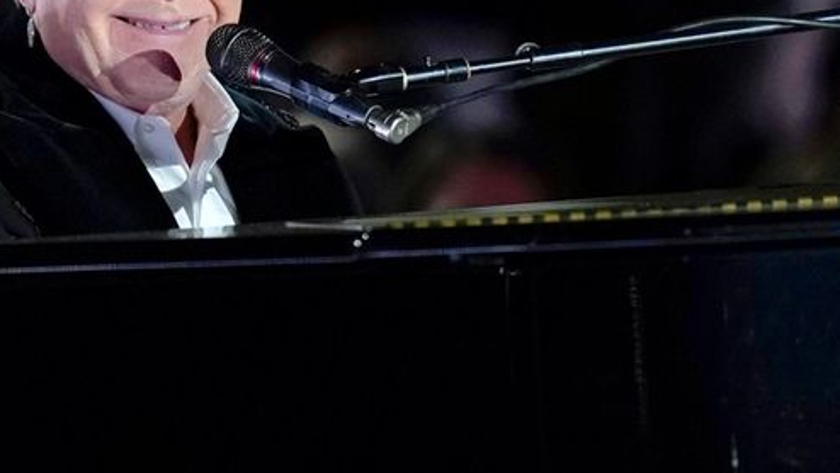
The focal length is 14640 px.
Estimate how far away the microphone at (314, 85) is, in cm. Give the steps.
Edges: (208, 39), (405, 139)
True size parallel to the image plane ≈ 16.0 cm
Size in the image = √((405 - 208)² + (139 - 39)²) = 221 px
Distance = focal length × true size / size in the image = 14640 × 16.0 / 221 = 1059.9 cm
